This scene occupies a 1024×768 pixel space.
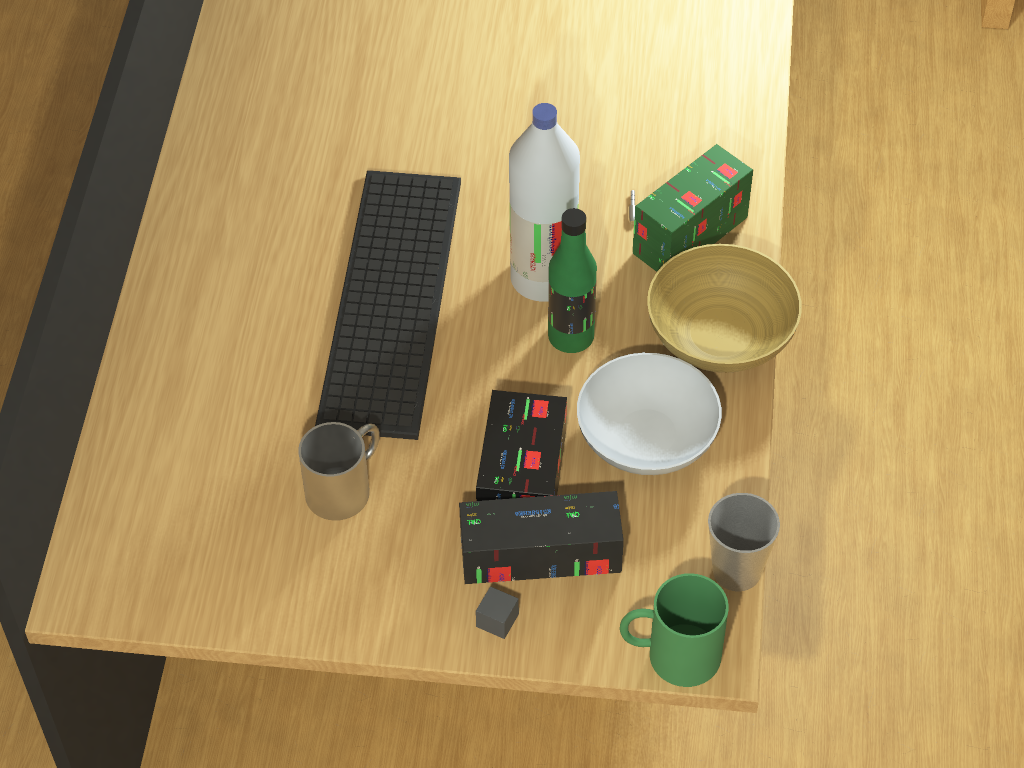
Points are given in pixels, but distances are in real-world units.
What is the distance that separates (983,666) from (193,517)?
1.310 m

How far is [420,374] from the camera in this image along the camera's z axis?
274.2 centimetres

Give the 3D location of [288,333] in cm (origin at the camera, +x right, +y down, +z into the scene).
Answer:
(-29.0, -6.6, 280.1)

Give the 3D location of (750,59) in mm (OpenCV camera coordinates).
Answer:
(342, -466, 3093)

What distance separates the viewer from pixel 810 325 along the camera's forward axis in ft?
12.063

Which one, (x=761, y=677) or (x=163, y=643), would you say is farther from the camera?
(x=761, y=677)

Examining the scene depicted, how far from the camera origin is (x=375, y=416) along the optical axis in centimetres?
270.0

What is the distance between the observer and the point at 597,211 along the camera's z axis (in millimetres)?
2923

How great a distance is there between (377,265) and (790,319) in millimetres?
546

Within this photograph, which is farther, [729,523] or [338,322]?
[338,322]

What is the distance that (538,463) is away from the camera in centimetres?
259.1

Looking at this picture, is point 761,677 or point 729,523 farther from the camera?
point 761,677

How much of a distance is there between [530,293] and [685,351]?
0.220 meters

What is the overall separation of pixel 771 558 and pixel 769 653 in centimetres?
17.1

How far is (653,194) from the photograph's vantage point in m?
2.811

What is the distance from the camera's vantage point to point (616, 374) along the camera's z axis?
2718 millimetres

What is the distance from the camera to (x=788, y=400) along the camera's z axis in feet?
11.754
